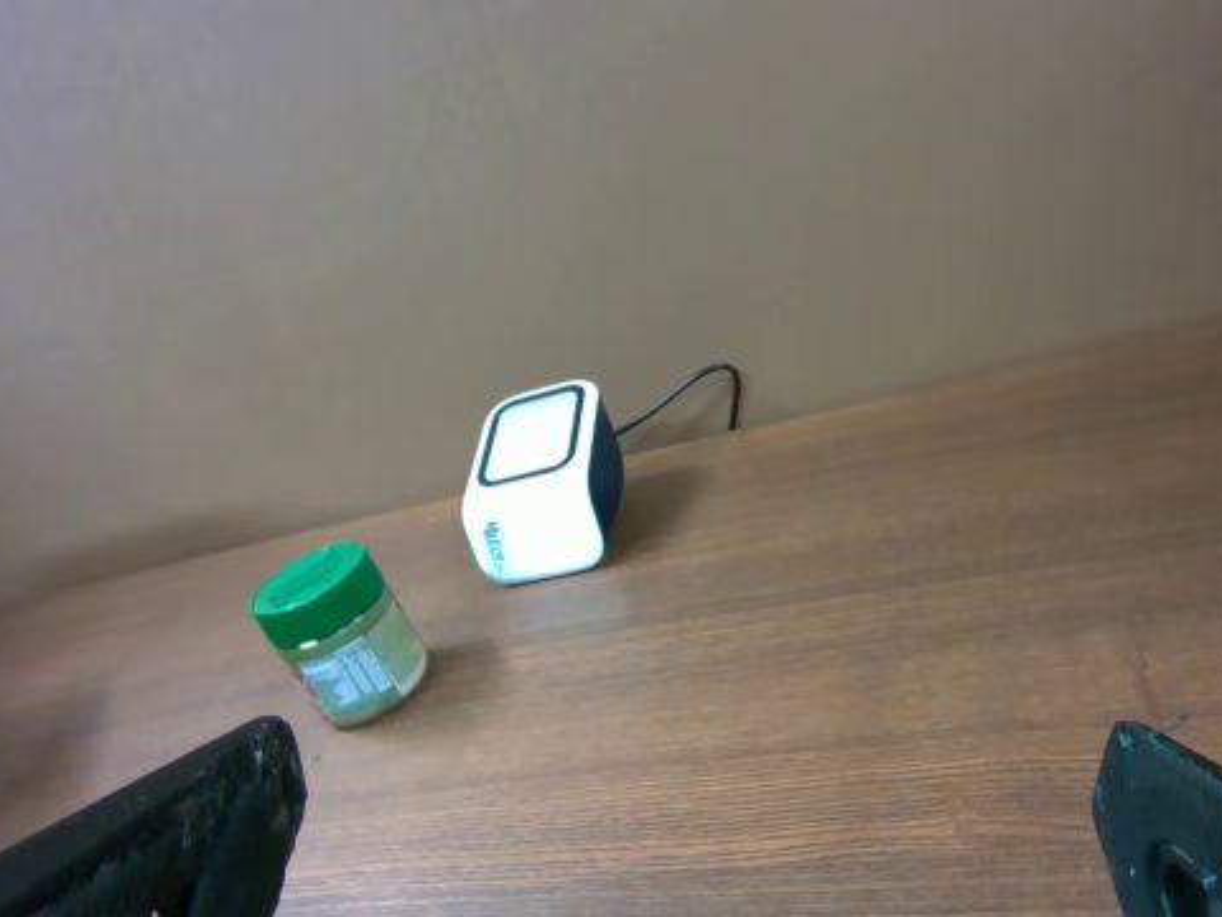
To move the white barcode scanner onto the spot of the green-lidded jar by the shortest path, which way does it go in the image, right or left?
left
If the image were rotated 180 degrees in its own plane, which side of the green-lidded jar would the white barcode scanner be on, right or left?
left
